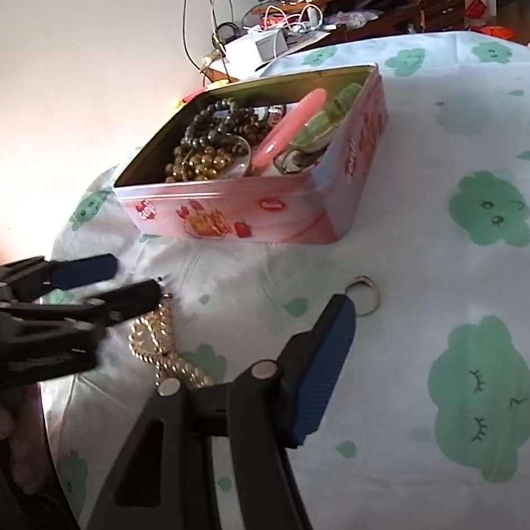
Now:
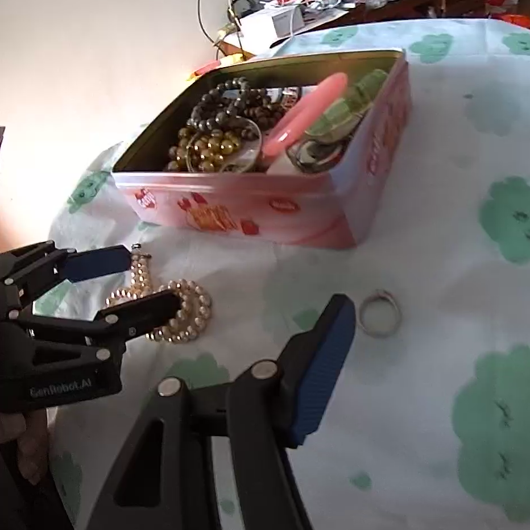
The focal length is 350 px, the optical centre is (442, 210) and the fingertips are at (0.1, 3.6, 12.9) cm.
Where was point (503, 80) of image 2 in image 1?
[472, 86]
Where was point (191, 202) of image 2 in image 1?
[189, 210]
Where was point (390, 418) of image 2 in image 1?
[372, 389]
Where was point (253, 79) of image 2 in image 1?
[240, 99]
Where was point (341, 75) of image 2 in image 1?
[320, 91]
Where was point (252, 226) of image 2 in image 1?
[244, 227]
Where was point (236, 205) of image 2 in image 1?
[229, 209]
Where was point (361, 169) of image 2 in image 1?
[340, 169]
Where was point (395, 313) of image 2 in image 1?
[374, 295]
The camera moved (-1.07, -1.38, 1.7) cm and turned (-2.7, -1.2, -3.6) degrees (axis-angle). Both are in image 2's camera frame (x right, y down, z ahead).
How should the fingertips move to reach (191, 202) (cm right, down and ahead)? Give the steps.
Same point in image 1: (189, 210)
Lens distortion: too large to triangulate
Depth ≈ 16.2 cm
Right of the camera ≈ -14.4 cm
Down from the camera ≈ -0.5 cm
From the fingertips = (right, down, depth) − fingertips = (-14.4, -0.5, 16.2) − (0.1, 3.6, 12.9) = (-14.5, -4.1, 3.3) cm
Between the fingers? no
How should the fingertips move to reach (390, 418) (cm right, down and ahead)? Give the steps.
Same point in image 1: (372, 389)
Lens distortion: too large to triangulate
Depth ≈ 11.6 cm
Right of the camera ≈ -2.0 cm
Down from the camera ≈ 8.0 cm
From the fingertips = (right, down, depth) − fingertips = (-2.0, 8.0, 11.6) − (0.1, 3.6, 12.9) = (-2.1, 4.4, -1.3) cm
Between the fingers? no
